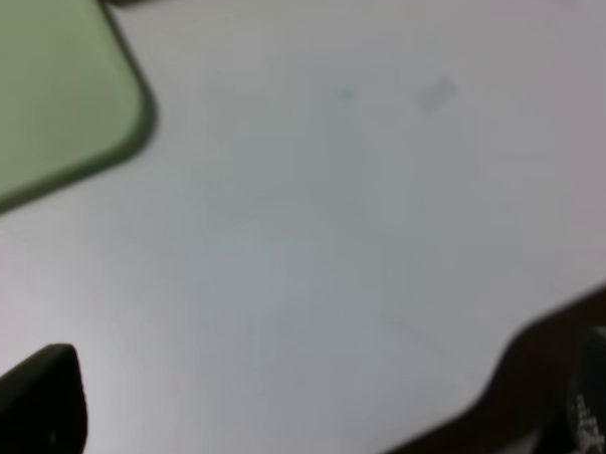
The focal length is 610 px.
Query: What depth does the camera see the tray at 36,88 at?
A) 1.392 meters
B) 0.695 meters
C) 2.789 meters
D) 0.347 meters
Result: D)
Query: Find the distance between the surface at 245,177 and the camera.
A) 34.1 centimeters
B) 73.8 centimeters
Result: A)
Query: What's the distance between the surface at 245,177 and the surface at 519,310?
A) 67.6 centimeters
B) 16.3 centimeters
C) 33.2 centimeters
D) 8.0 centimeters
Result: B)
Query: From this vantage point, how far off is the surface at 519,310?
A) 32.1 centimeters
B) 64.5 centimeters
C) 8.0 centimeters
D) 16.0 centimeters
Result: A)
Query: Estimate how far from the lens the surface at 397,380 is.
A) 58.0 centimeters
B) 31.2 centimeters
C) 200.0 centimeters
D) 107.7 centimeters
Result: B)
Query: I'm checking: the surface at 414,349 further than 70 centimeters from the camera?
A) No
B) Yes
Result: A)
